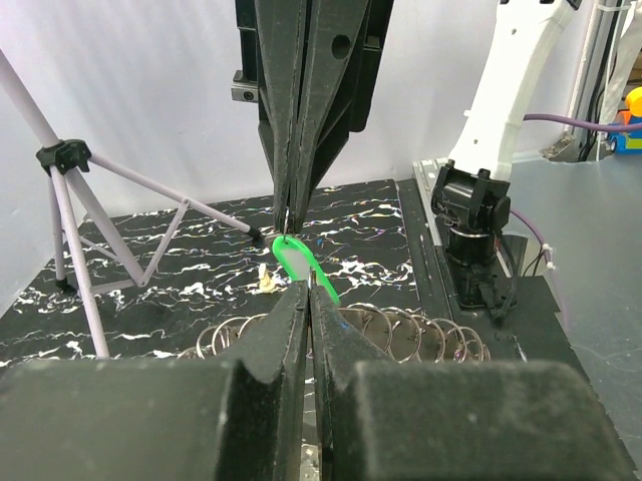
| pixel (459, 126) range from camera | 75cm |
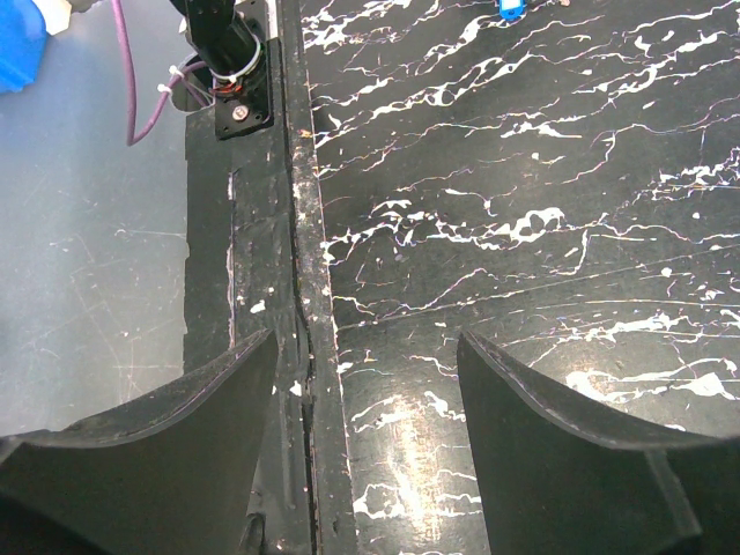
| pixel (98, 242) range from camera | 52cm |
